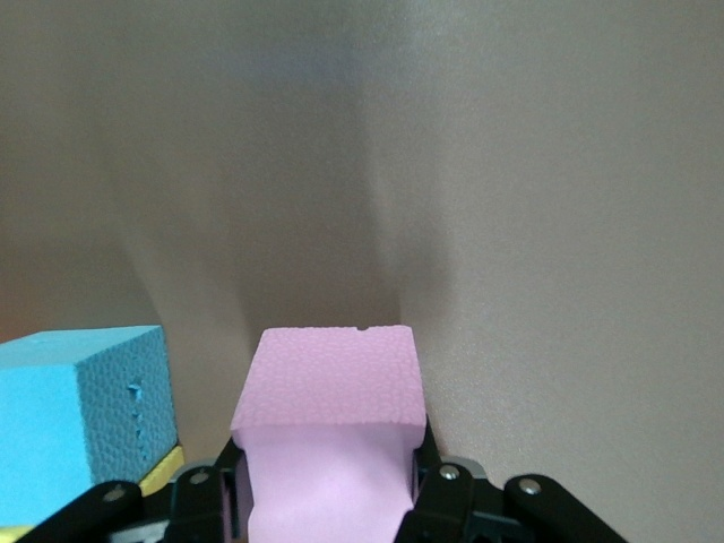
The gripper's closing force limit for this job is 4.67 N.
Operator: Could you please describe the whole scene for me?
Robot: A black gripper holds a pink foam block in front of a plain greyish surface. To the left is a blue foam block with a pitted side, and bits of something yellow show beneath it. Soft shadows fall across the surface behind the blocks.
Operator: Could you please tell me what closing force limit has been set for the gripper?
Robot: 4.67 N
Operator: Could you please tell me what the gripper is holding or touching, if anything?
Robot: A pink foam block
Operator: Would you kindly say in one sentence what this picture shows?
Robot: The picture shows a black gripper with a pink foam block between its fingers and a blue foam block off to the left, against a plain greyish surface.
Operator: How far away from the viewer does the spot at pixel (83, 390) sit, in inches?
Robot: 5.9
